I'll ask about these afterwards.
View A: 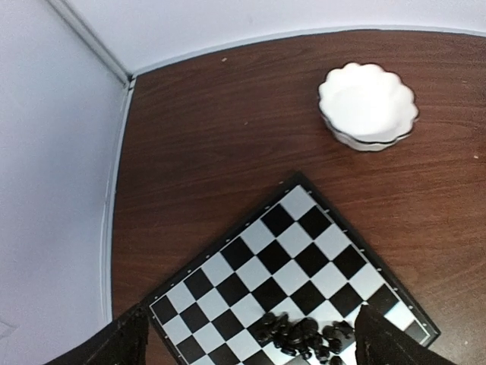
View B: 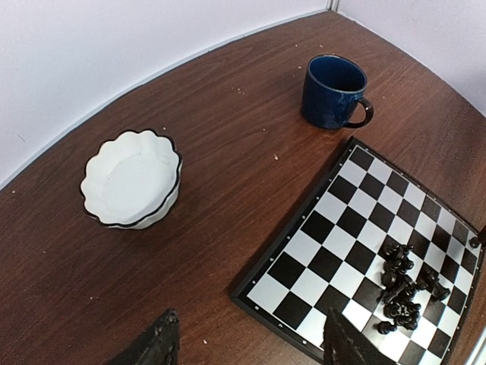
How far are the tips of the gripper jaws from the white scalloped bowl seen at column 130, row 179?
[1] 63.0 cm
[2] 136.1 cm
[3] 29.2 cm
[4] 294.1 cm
3
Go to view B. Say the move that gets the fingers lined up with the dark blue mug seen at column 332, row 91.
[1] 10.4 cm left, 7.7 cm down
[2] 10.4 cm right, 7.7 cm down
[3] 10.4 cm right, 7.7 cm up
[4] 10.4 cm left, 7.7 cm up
3
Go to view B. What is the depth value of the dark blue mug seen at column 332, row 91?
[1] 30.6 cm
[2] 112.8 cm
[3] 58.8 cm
1
